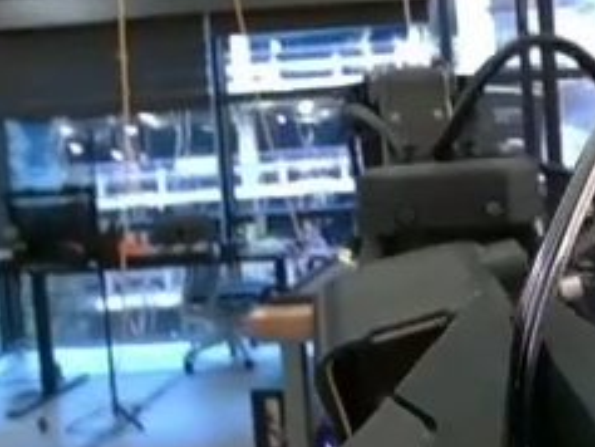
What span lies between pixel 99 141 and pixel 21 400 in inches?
56.75

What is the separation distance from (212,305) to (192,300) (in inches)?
4.37

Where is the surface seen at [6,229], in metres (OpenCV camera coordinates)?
(-1.351, 0.024, 4.157)

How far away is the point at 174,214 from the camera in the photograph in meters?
4.729

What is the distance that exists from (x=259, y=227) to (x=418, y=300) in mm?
4509

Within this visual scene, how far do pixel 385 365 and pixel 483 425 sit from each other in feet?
0.408

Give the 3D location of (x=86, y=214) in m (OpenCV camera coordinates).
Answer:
(-0.973, -0.047, 4.096)

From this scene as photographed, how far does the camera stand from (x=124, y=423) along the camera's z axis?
385.4 centimetres

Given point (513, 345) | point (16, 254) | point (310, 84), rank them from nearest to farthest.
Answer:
point (513, 345)
point (16, 254)
point (310, 84)

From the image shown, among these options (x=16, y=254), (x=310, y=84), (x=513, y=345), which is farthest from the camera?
(x=310, y=84)

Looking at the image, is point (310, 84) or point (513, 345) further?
point (310, 84)

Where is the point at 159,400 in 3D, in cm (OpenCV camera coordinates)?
(-64.2, 85.5, 414.8)

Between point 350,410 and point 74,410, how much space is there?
4.174 m

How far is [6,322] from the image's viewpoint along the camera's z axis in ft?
16.071

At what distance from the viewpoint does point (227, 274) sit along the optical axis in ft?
15.116

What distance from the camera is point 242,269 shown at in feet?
15.046

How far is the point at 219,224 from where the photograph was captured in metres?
4.521

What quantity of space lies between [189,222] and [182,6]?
1259 mm

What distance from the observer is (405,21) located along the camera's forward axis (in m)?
4.618

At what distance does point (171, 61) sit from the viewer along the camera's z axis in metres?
4.776

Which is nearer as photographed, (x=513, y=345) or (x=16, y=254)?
(x=513, y=345)

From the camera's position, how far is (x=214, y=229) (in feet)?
14.507
